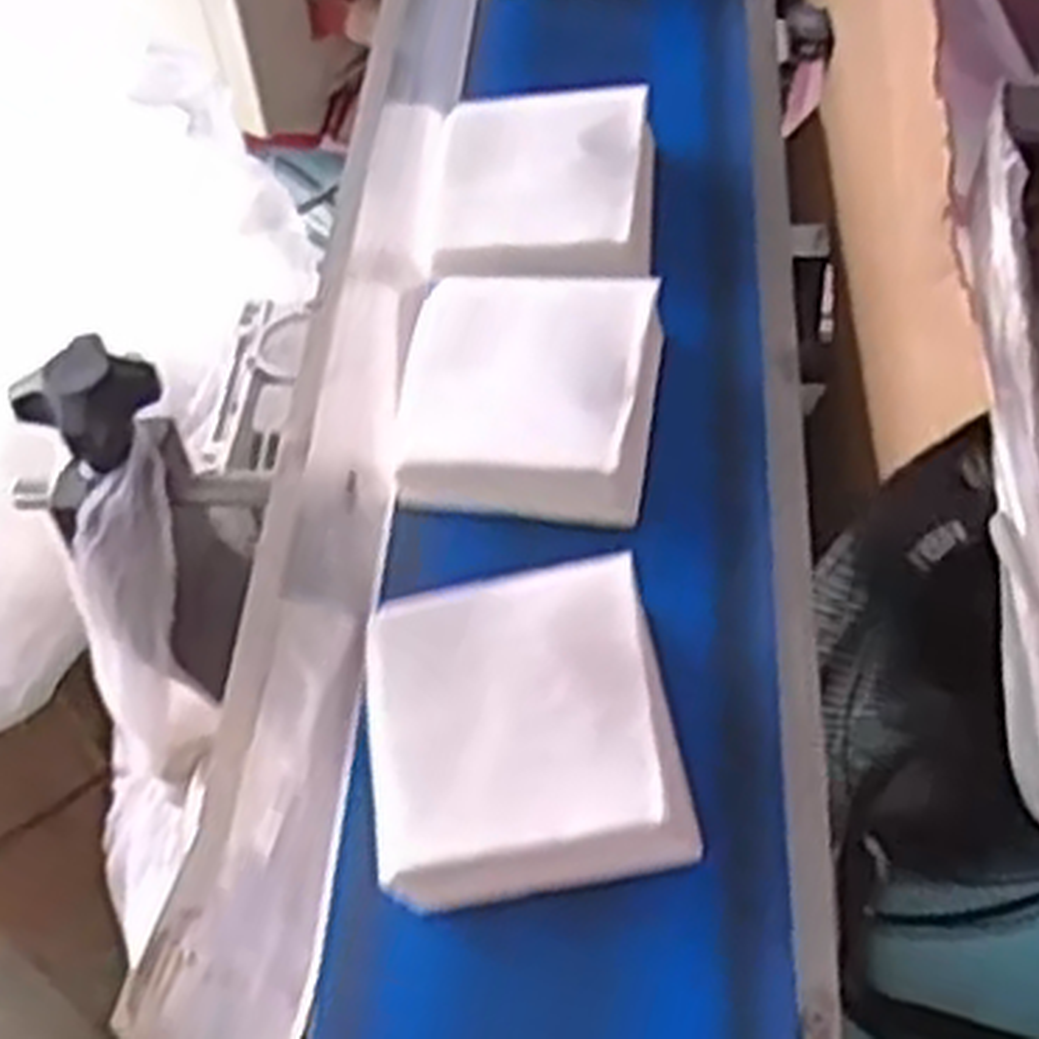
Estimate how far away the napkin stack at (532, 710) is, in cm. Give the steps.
Edge pixels: (369, 771), (669, 707)
True size ≈ 10.0 cm
Size in pixels = √((669 − 369)² + (771 − 707)²) = 307 px
Focal length ≈ 1580 px
Depth = focal length × true size ÷ size in pixels = 1580 × 10.0 ÷ 307 = 51.5 cm
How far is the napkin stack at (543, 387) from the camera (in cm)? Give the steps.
Edge pixels: (398, 398), (655, 398)
True size ≈ 9.8 cm
Size in pixels = 655 − 398 = 257 px
Depth = focal length × true size ÷ size in pixels = 1580 × 9.8 ÷ 257 = 60.2 cm
